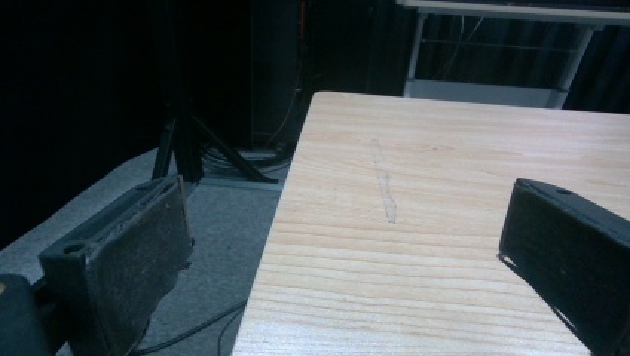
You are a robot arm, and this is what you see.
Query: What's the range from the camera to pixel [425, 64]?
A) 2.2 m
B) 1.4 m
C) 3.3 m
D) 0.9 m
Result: B) 1.4 m
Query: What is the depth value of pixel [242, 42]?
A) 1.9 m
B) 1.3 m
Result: B) 1.3 m
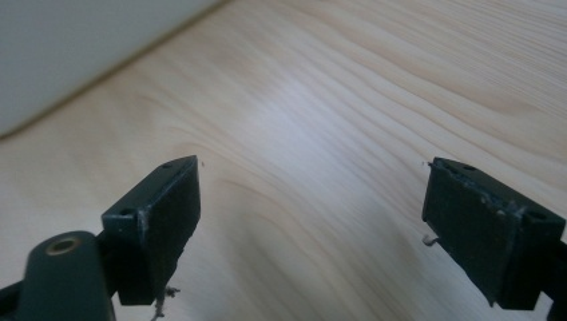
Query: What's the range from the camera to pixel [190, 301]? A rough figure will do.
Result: 0.1 m.
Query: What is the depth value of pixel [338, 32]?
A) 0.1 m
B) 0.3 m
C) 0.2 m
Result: C) 0.2 m
